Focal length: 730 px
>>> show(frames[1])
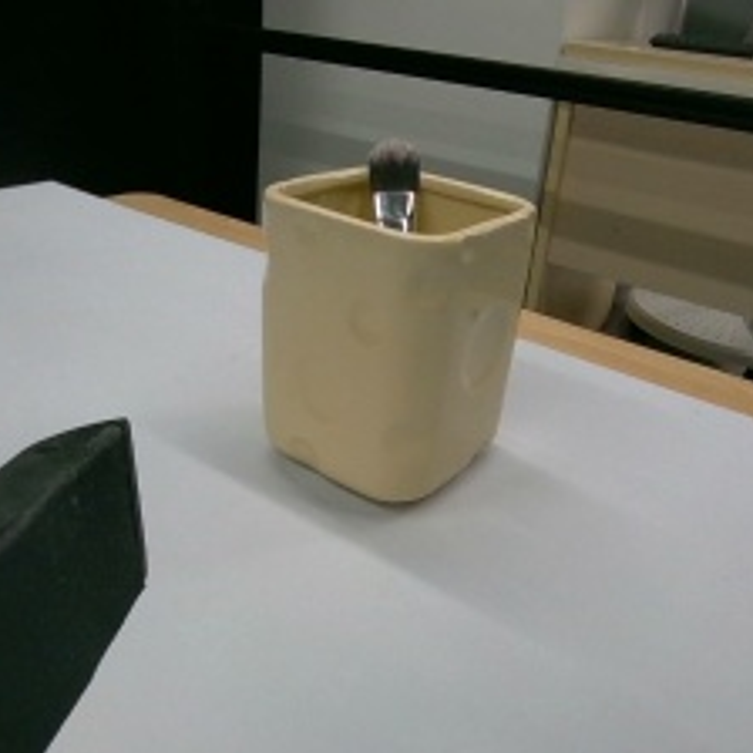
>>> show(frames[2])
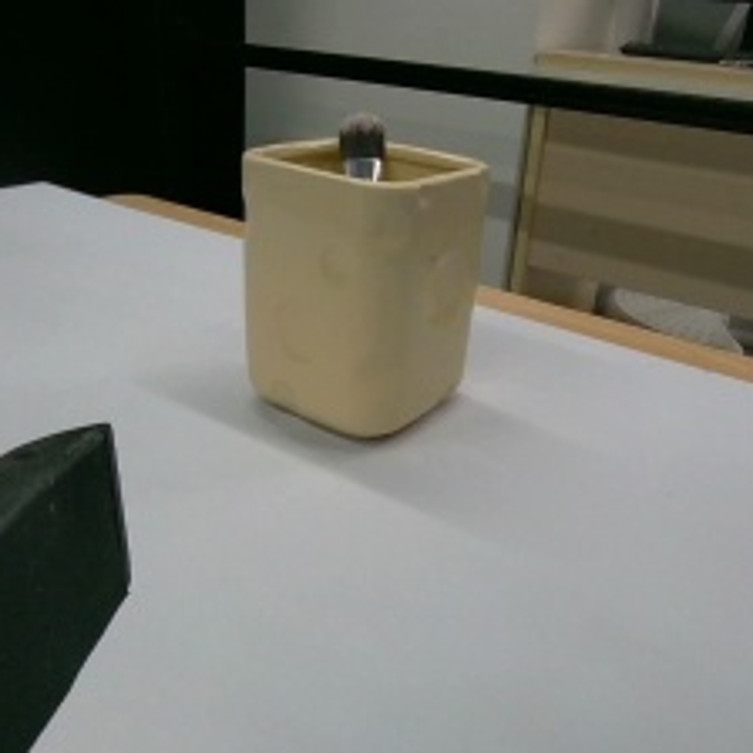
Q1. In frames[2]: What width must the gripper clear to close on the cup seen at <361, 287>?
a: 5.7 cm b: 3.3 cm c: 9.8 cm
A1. c

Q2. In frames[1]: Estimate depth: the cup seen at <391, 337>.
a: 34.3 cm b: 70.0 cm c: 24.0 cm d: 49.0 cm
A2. c

